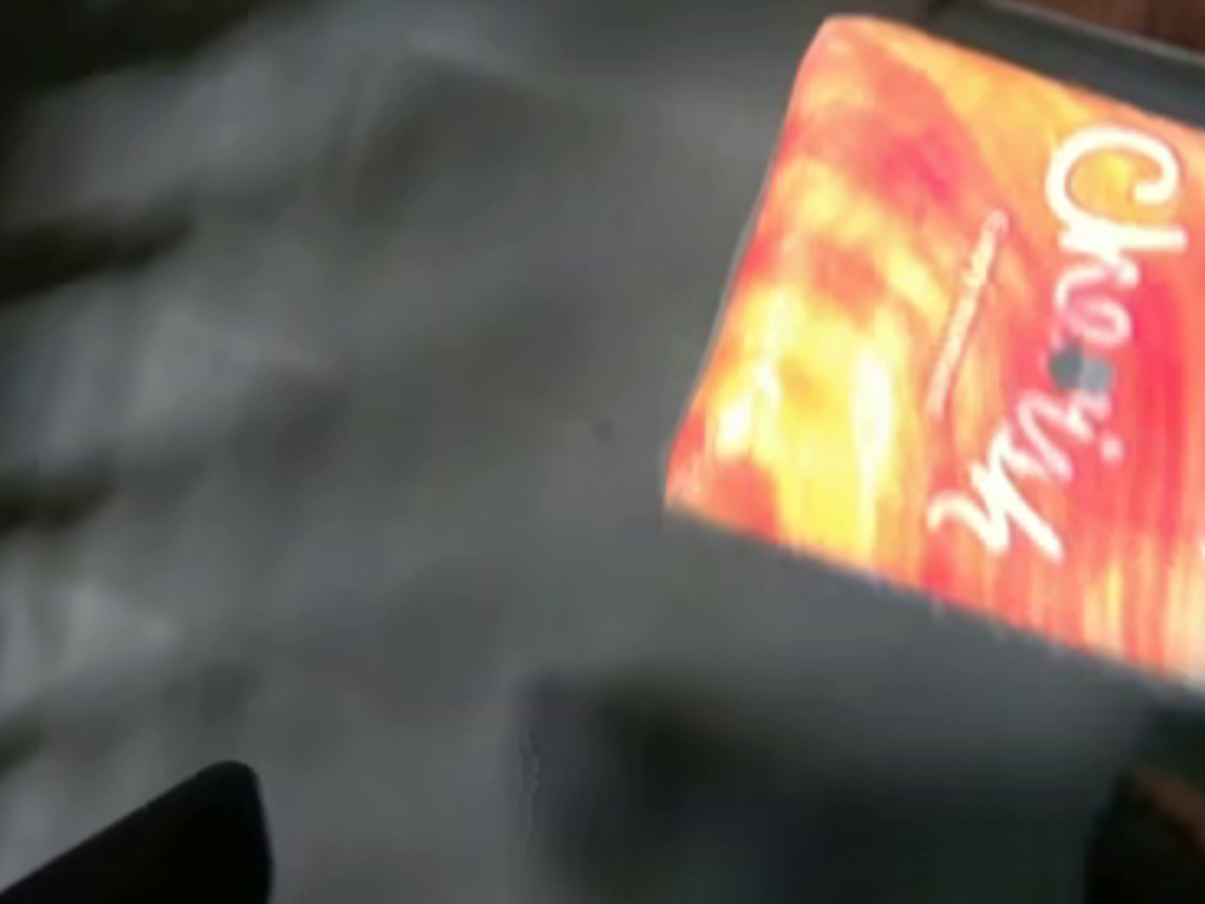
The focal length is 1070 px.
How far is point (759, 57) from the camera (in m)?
0.127
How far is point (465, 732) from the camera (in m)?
0.136
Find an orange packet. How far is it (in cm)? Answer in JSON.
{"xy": [1111, 350], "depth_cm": 11.1}
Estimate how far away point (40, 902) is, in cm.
6.9
